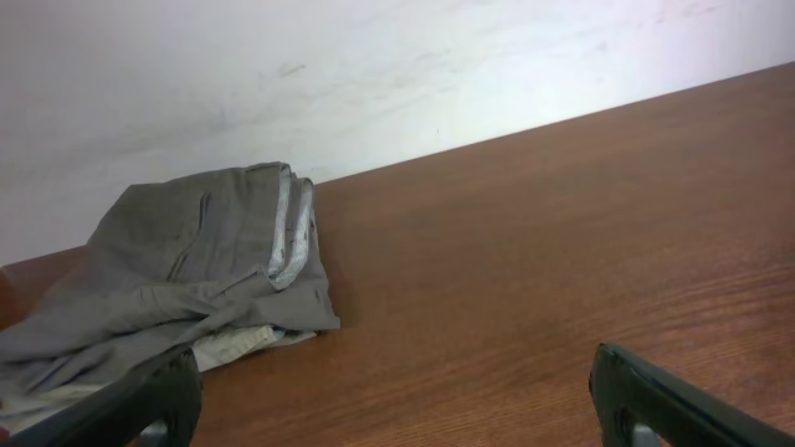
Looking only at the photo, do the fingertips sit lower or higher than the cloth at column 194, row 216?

Lower.

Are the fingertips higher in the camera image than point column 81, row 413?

Yes.

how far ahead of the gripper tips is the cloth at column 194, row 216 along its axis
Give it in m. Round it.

Around 0.34 meters.

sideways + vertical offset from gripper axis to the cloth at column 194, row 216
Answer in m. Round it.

0.23 meters to the left and 0.12 meters down.

